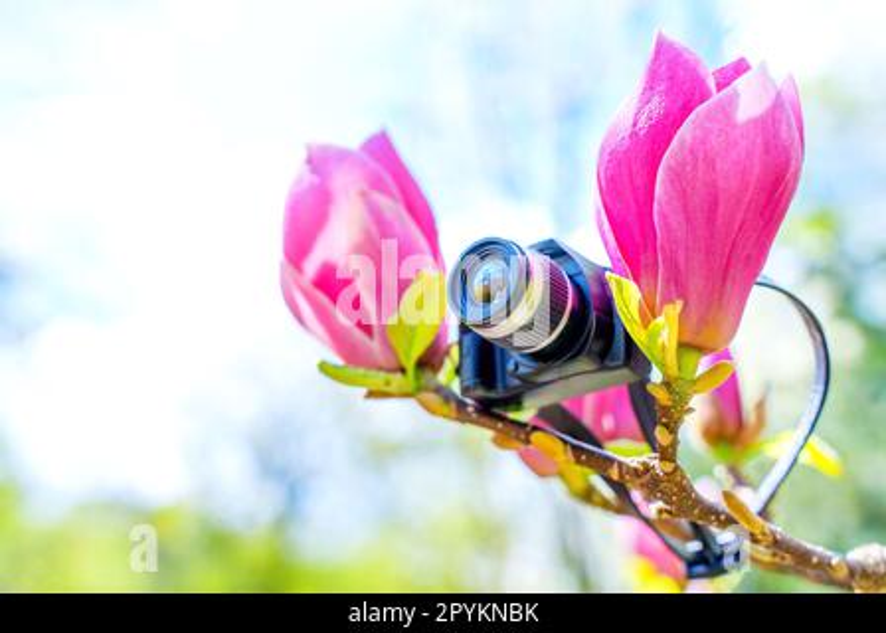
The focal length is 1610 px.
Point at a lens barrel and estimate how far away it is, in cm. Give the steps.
Location: (511, 295)
Endpoints: (457, 266), (566, 323)
Apparent size = √((566 - 457)² + (323 - 266)²) = 123 px
Actual size ≈ 2.9 cm
Distance = focal length × actual size / apparent size = 1610 × 2.9 / 123 = 38.0 cm
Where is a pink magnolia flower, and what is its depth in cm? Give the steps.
Location: (697, 184)
Endpoints: (681, 339), (716, 70)
Apparent size = √((716 - 681)² + (339 - 70)²) = 271 px
Actual size ≈ 6.5 cm
Distance = focal length × actual size / apparent size = 1610 × 6.5 / 271 = 38.6 cm
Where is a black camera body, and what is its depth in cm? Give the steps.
Location: (562, 349)
Endpoints: (461, 325), (645, 357)
Apparent size = √((645 - 461)² + (357 - 325)²) = 187 px
Actual size ≈ 4.8 cm
Distance = focal length × actual size / apparent size = 1610 × 4.8 / 187 = 41.3 cm
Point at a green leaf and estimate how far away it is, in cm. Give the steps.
Location: (418, 319)
Endpoints: (406, 372), (434, 273)
Apparent size = √((434 - 406)² + (372 - 273)²) = 103 px
Actual size ≈ 2.7 cm
Distance = focal length × actual size / apparent size = 1610 × 2.7 / 103 = 42.2 cm
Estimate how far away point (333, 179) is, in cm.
42.5
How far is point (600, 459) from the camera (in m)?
0.41
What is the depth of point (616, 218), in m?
0.40
